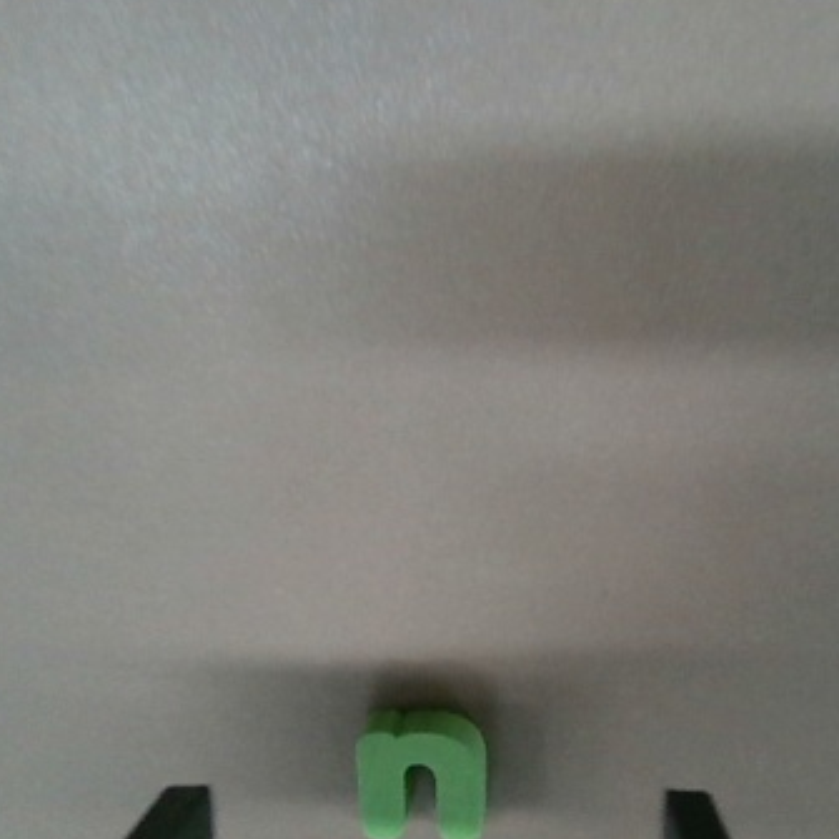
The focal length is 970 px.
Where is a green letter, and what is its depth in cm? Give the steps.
Position in the image: (401, 745)
Edges: (359, 778), (487, 778)
Size in pixels = 487 − 359 = 128 px
Physical size ≈ 2.4 cm
Depth = focal length × physical size ÷ size in pixels = 970 × 2.4 ÷ 128 = 18.2 cm
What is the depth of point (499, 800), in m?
0.187
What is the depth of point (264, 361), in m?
0.165
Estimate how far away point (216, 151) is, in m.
0.156
